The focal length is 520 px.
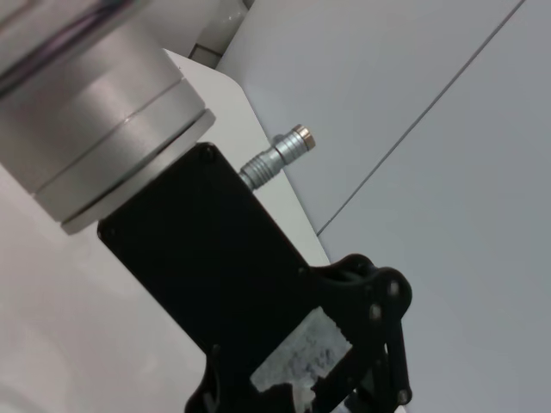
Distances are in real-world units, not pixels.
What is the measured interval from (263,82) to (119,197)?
59.6cm

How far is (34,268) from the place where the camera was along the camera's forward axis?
30.3 cm

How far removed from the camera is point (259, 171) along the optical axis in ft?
0.467

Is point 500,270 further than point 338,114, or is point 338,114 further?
point 338,114

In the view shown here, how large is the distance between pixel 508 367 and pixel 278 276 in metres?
0.308

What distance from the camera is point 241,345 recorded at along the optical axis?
13.6 cm

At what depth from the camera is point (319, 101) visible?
585 millimetres

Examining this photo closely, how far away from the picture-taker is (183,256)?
129mm

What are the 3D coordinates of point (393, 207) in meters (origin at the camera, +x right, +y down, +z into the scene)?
(0.103, 0.000, 0.479)

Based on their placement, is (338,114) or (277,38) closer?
(338,114)

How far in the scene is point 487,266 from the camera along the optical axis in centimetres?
39.8

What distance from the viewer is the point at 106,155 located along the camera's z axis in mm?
112

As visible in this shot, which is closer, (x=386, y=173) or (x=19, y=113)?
(x=19, y=113)

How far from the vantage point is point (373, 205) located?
50.0cm

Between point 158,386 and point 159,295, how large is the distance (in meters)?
0.193

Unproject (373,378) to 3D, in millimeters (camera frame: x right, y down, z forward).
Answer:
(27, 49, 152)

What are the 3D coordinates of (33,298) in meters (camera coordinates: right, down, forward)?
(-0.136, 0.050, 0.289)

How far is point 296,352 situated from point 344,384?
1.8 centimetres

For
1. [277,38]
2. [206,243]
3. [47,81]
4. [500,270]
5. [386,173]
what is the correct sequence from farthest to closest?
[277,38] > [386,173] > [500,270] > [206,243] > [47,81]

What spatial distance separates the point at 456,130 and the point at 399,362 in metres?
0.323

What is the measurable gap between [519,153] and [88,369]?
12.75 inches

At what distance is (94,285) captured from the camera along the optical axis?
32.1 cm

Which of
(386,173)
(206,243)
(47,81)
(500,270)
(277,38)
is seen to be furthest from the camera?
(277,38)
